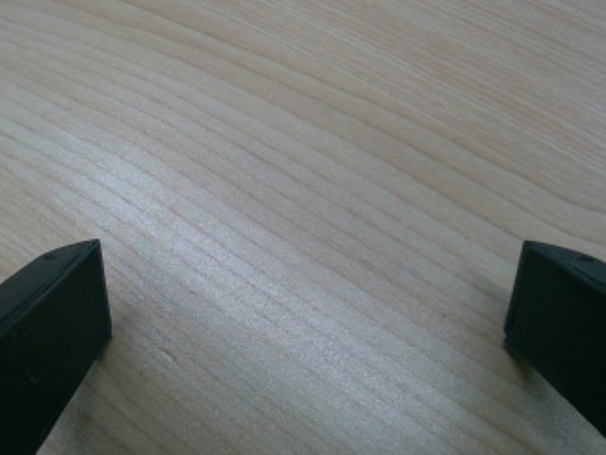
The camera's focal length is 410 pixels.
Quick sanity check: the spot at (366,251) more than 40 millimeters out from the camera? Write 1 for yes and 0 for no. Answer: 1
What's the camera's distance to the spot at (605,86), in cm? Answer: 13.6 centimeters.
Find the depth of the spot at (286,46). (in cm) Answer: Close to 13.7 centimeters.
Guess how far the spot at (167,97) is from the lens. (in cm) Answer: The camera is 12.4 centimeters from the spot at (167,97).
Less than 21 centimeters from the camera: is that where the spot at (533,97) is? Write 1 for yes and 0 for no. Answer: 1
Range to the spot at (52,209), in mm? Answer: Close to 104 millimeters.
